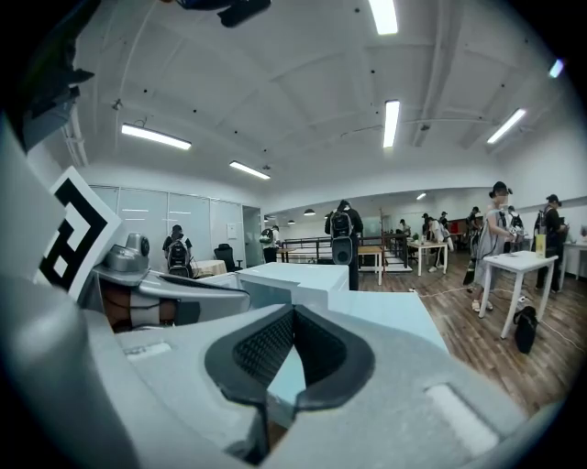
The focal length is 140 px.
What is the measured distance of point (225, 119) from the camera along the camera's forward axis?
84.34 inches

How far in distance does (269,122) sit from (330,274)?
3.30 m

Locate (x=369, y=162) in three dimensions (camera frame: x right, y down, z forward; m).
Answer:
(2.057, -2.039, 3.341)

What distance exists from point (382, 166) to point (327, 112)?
205.8 cm

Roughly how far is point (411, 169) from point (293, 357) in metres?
4.49

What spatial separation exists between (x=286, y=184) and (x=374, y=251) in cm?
342.6

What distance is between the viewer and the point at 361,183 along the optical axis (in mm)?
3483

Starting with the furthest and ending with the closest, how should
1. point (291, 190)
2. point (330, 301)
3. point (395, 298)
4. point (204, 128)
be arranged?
point (291, 190), point (204, 128), point (395, 298), point (330, 301)

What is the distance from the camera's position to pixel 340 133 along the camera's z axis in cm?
284.8

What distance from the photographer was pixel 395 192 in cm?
308.5

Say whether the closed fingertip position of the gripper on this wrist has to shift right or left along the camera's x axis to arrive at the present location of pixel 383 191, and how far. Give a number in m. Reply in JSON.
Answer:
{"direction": "right", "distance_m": 2.351}

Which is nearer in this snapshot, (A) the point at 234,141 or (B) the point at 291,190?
(A) the point at 234,141

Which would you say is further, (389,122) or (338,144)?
(338,144)

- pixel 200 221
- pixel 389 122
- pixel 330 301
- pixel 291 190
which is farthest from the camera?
pixel 291 190

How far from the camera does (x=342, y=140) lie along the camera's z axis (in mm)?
3091

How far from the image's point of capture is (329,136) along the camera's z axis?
2977 mm

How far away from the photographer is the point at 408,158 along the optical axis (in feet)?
9.27

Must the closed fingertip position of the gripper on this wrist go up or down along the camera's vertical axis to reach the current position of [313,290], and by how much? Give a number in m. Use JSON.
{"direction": "down", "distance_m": 0.095}

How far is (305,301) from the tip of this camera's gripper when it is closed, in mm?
296

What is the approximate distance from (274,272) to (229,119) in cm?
324.7

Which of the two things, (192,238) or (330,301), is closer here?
(330,301)

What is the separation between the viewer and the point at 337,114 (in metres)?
2.27

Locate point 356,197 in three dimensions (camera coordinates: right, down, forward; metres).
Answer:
(1.678, -1.050, 3.569)

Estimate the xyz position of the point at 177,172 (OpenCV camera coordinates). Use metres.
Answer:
(-2.728, -1.453, 2.460)

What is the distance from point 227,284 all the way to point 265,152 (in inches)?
157.28

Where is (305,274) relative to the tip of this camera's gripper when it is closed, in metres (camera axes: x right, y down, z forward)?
(0.045, 0.092, 0.395)

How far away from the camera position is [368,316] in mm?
561
